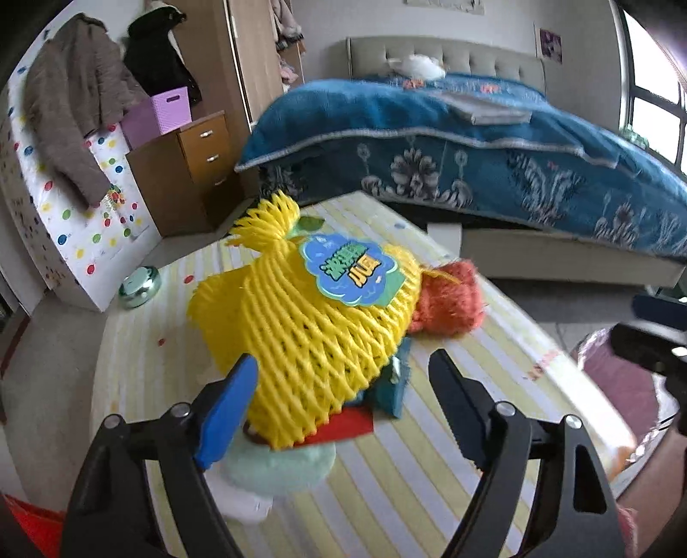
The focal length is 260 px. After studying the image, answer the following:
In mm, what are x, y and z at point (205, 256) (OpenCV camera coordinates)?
(-185, -45, 323)

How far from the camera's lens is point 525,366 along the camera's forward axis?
6.46 inches

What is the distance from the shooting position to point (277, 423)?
124 mm

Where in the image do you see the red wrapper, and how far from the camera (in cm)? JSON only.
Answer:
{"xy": [344, 425], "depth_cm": 15.2}

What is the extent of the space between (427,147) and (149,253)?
1.502 metres

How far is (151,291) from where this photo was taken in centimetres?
27.5

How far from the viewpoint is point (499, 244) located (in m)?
0.549

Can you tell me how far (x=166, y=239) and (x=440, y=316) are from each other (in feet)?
5.238

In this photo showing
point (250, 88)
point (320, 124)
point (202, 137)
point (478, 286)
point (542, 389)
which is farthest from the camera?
point (250, 88)

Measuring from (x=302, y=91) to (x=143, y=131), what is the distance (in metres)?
1.123

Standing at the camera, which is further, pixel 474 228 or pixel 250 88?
pixel 250 88

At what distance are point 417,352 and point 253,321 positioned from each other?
0.393ft

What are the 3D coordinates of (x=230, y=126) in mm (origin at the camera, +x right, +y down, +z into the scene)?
(-623, -903, 1168)

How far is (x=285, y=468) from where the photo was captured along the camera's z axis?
0.136 metres

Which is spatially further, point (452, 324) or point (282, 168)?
point (282, 168)

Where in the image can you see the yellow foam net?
(309, 335)

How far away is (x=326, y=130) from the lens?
1.219 feet

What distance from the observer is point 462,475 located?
0.393 feet

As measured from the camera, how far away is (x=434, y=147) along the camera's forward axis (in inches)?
15.89
